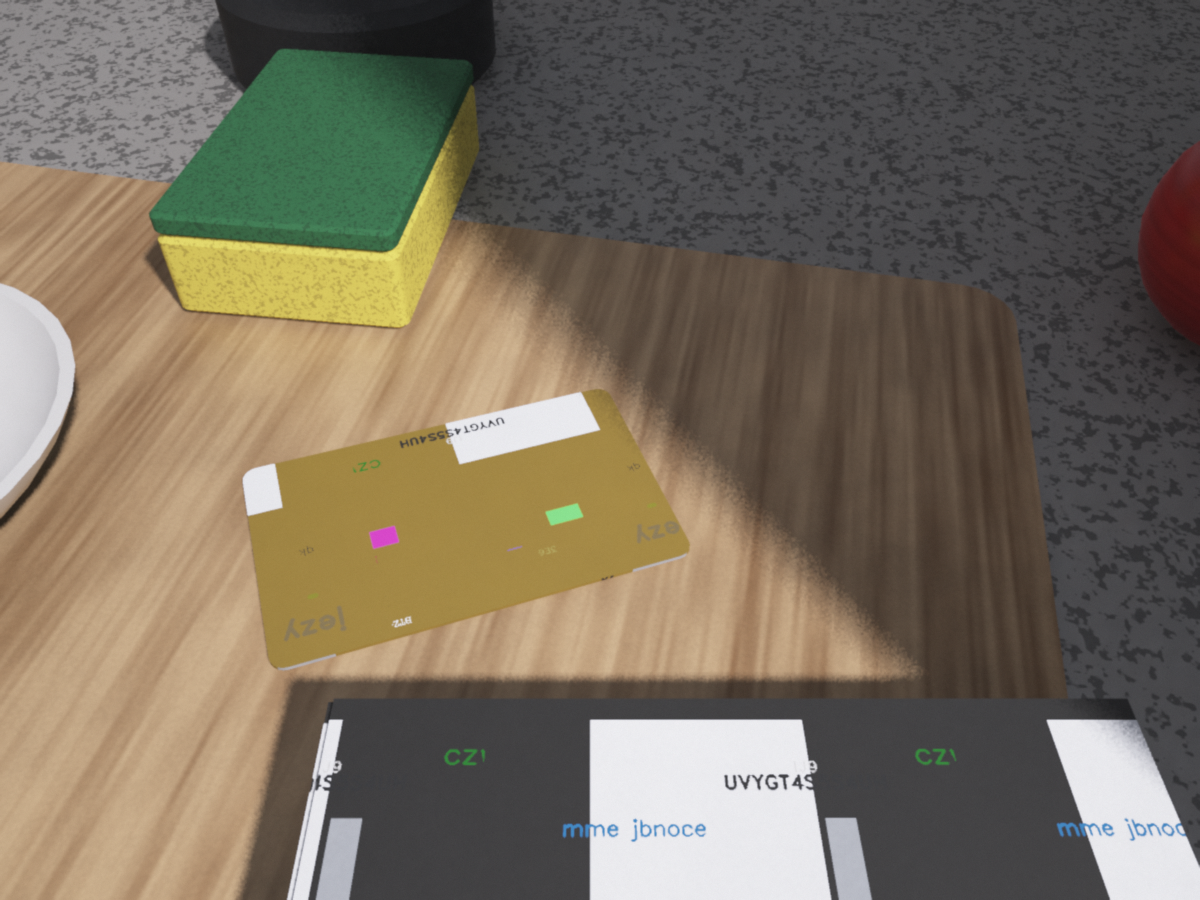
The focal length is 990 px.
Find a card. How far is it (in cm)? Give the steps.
Location: (451, 525)
Edge pixels: (256, 573), (646, 464)
Size in pixels = √((646 − 256)² + (573 − 464)²) = 405 px
Actual size ≈ 8.6 cm
Distance from the camera = focal length × actual size / size in pixels = 990 × 8.6 / 405 = 21.0 cm
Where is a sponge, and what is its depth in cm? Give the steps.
Location: (323, 189)
Edge pixels: (180, 173), (459, 196)
Size in pixels = √((459 − 180)² + (196 − 173)²) = 280 px
Actual size ≈ 7.5 cm
Distance from the camera = focal length × actual size / size in pixels = 990 × 7.5 / 280 = 26.5 cm
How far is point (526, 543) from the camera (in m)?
0.205
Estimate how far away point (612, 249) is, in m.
0.281
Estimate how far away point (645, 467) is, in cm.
22.1
